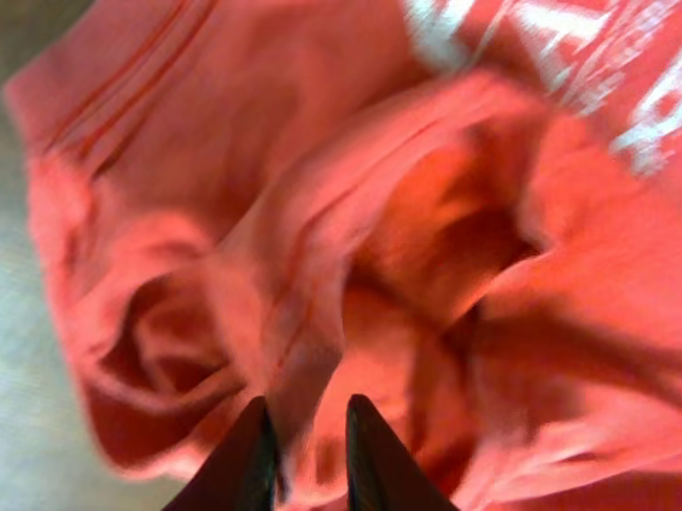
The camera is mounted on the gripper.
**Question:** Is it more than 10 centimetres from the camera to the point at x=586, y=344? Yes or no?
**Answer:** yes

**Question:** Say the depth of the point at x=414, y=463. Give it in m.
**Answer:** Looks like 0.066 metres.

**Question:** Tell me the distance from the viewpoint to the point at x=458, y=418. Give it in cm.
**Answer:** Looks like 13.3 centimetres.

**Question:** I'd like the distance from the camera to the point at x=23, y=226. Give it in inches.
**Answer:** Approximately 5.5 inches.

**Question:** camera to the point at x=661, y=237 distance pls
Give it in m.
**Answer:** Approximately 0.145 metres.

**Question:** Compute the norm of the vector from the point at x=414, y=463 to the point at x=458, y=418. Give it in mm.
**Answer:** About 72 millimetres apart.

